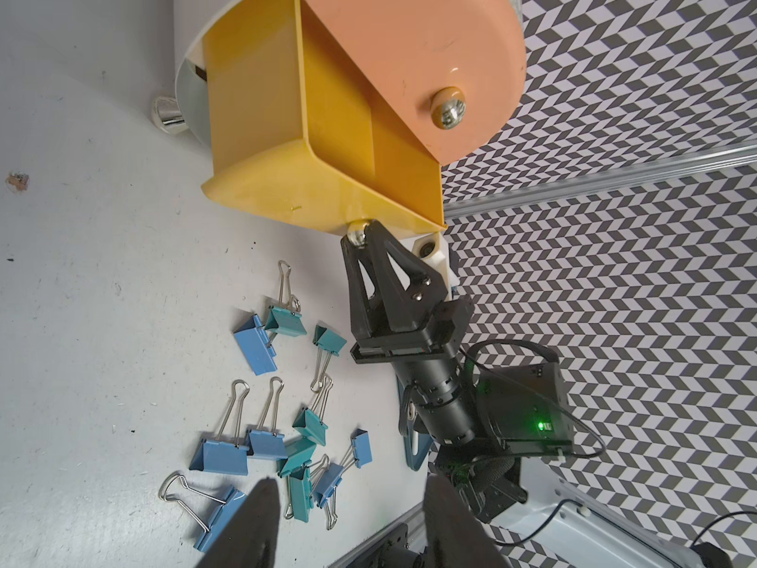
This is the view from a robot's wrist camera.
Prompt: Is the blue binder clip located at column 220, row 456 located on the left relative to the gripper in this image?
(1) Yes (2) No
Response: (1) Yes

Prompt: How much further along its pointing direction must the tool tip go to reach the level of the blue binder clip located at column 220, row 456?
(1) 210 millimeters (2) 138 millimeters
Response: (2) 138 millimeters

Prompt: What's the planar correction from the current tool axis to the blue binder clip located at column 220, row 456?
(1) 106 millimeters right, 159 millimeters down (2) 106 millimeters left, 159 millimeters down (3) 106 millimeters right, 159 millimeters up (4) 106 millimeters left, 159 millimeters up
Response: (2) 106 millimeters left, 159 millimeters down

